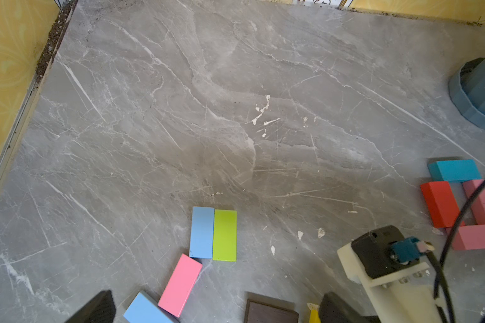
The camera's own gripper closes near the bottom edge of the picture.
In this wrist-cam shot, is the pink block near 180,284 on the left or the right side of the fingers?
left
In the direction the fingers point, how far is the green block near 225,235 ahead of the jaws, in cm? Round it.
15 cm
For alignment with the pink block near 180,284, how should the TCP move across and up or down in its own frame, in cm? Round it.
4 cm to the left, 13 cm down
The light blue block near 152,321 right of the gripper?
nope
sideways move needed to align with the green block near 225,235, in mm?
16 mm to the right
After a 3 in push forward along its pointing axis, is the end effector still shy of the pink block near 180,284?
yep
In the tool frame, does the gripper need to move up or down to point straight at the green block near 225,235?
down
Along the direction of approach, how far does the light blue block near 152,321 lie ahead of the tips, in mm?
86 mm
